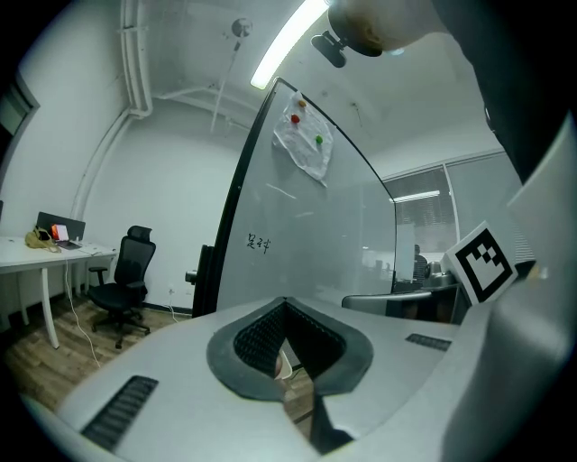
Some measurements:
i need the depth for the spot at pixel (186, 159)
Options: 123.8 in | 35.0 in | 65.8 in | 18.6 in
65.8 in
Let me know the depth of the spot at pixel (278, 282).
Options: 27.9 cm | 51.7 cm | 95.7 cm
27.9 cm
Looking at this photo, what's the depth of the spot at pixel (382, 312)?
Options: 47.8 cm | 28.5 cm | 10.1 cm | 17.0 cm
10.1 cm
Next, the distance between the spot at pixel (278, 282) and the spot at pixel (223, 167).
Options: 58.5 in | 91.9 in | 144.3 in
91.9 in
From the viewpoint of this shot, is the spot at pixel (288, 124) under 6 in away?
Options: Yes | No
No
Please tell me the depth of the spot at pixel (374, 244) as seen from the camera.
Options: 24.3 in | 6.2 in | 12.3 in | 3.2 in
24.3 in
